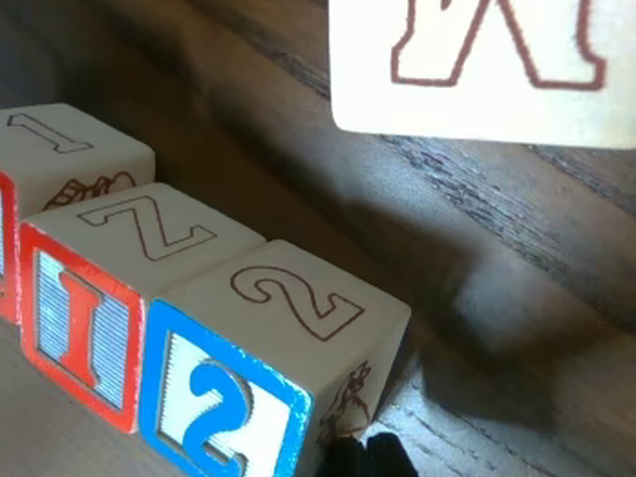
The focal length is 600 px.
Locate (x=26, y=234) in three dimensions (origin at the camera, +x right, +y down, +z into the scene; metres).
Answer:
(-0.047, 0.000, 0.099)

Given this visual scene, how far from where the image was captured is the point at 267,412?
81mm

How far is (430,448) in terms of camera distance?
0.344 feet

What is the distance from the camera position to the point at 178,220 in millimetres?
108

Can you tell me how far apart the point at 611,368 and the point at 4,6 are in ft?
0.457

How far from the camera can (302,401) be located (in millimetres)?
77

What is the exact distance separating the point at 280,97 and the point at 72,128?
0.151ft

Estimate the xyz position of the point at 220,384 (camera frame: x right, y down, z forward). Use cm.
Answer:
(-1.4, 2.1, 8.4)

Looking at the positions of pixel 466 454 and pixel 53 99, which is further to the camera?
pixel 53 99

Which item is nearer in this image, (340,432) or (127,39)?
(340,432)

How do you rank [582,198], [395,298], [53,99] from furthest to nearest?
[53,99]
[395,298]
[582,198]

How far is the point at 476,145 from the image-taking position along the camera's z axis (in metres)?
0.085

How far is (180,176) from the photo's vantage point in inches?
4.70

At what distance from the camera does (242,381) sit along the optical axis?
3.23 inches

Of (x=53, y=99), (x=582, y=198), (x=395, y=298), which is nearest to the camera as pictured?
(x=582, y=198)

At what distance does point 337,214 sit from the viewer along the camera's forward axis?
0.102 m

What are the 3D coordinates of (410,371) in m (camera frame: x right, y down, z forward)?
(0.016, 0.023, 0.102)

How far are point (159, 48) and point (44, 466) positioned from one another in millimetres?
143

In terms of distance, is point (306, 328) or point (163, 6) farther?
point (163, 6)

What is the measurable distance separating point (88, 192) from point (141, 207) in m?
0.010

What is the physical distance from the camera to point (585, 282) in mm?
82

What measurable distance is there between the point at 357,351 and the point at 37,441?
145 millimetres

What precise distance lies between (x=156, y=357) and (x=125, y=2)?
0.067 m
